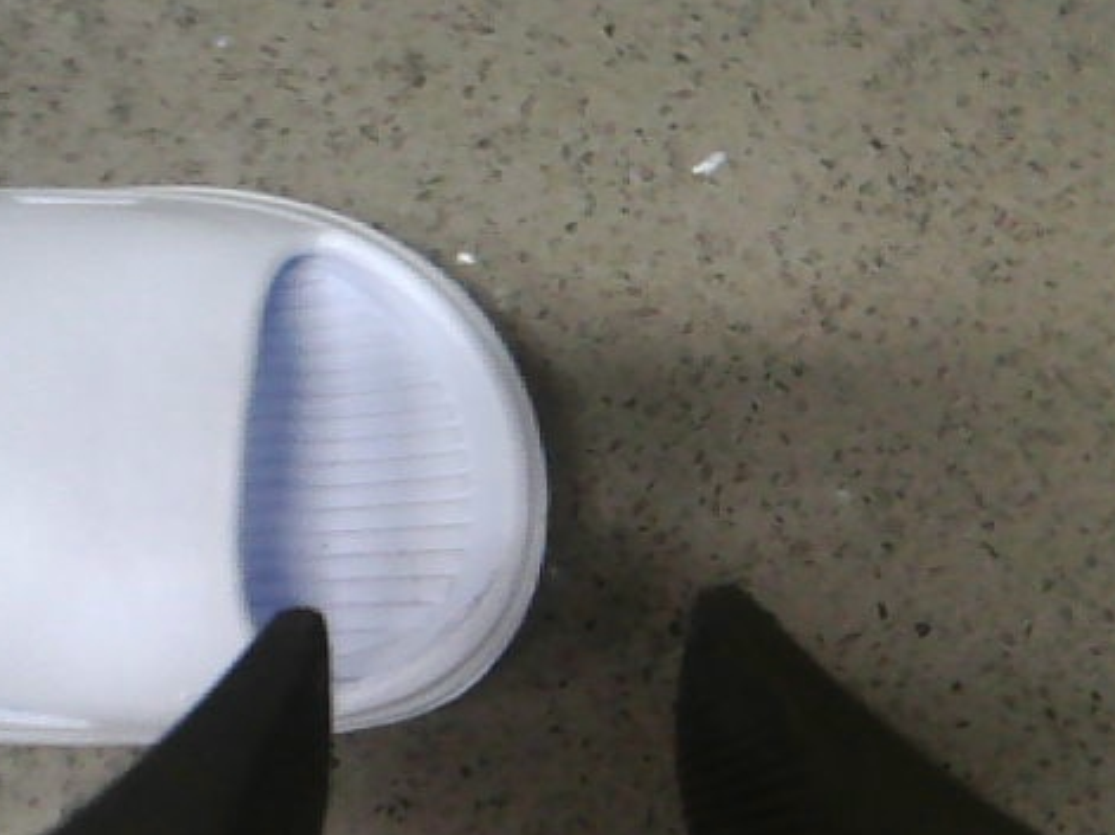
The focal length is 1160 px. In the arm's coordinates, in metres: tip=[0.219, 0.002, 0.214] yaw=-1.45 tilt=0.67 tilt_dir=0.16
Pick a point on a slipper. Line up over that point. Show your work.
Slipper: at (126, 467)
Spot straight below the gripper: (534, 707)
Error right in the image ≈ -0.060 m
Error up in the image ≈ 0.036 m
Image right, in the arm's axes = (cos(yaw), sin(yaw)) = (cos(-1.45), sin(-1.45)) = (0.121, -0.993)
Image up, in the arm's axes = (-sin(yaw), cos(yaw)) = (0.993, 0.121)
Move = error right × image right + error up × image up = -0.060 × (0.121, -0.993) + 0.036 × (0.993, 0.121) = (0.028, 0.064) m
New position = tip + move = (0.219, 0.002) + (0.028, 0.064) = (0.247, 0.066) m
Length of the move = √(0.028² + 0.064²) = 0.070 m
Lined up before moving (within 0.02 m)? 0.070 ≥ 0.02, so no
